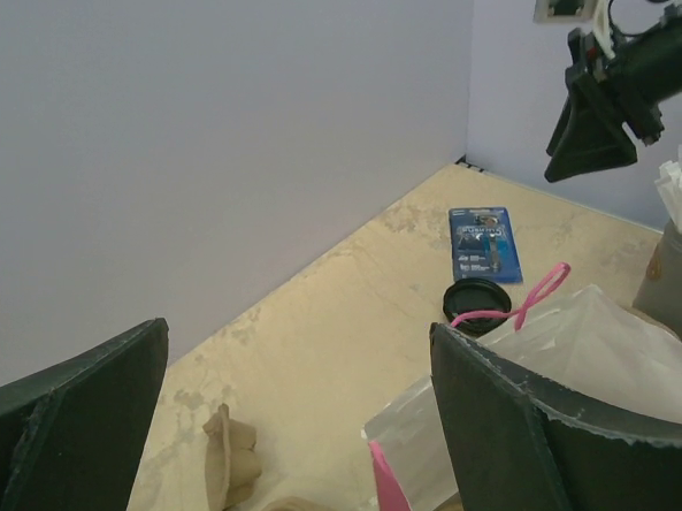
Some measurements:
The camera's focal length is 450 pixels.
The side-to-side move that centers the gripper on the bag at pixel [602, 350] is 22.5 centimeters right.
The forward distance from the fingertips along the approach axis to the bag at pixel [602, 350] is 9.5 centimeters.
